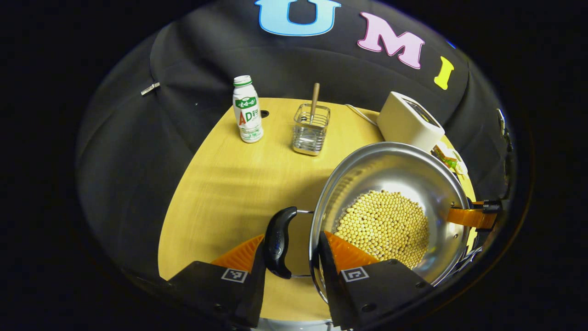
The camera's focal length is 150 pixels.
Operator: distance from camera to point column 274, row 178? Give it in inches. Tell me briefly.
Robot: Estimated at 12.6 inches.
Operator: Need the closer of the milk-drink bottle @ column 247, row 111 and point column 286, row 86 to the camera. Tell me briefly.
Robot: The milk-drink bottle @ column 247, row 111 is nearer.
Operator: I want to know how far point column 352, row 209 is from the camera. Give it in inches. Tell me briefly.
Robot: 7.4 inches, roughly.
